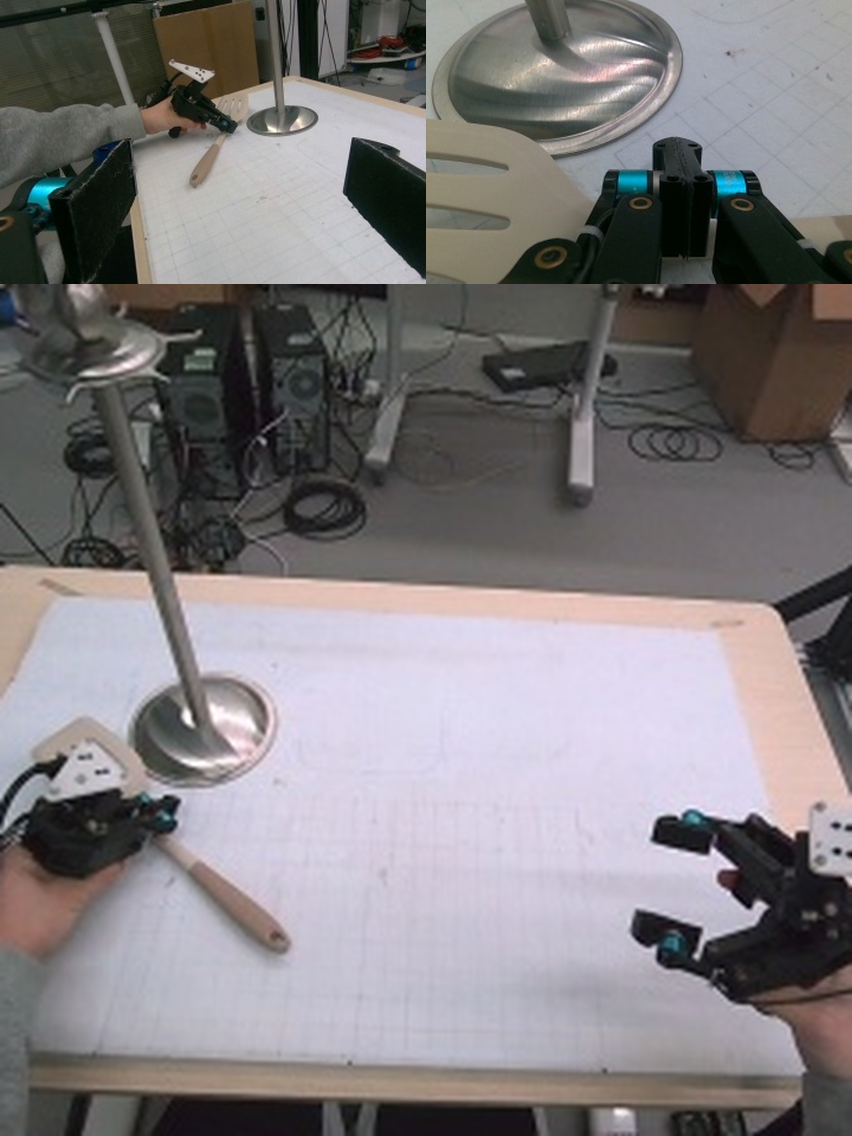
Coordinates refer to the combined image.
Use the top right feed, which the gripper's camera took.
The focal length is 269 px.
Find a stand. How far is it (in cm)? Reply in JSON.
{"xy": [562, 74], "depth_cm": 14.7}
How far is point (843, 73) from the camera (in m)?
0.16
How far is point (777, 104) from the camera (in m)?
0.14
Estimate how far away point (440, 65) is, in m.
0.16
